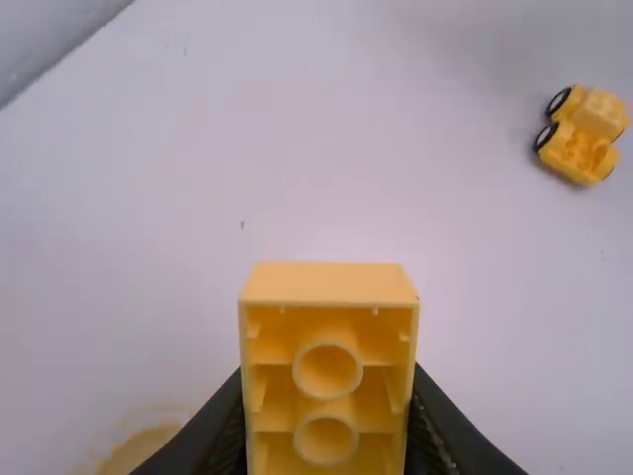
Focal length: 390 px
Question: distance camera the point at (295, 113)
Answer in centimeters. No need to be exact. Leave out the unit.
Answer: 31

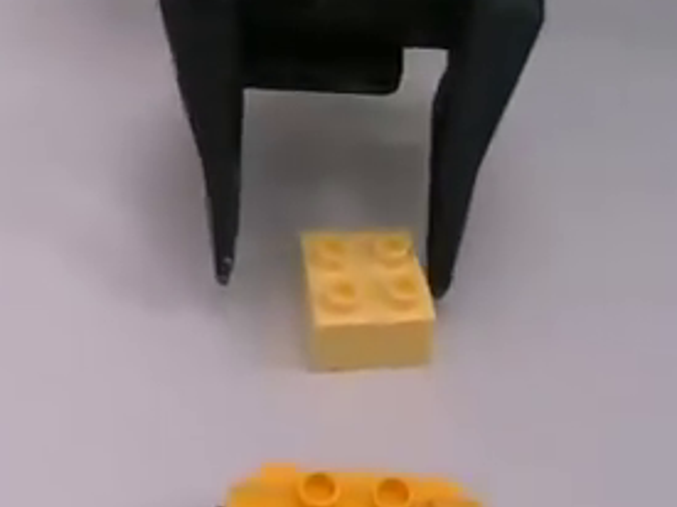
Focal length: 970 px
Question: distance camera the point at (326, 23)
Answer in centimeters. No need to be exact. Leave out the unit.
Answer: 26

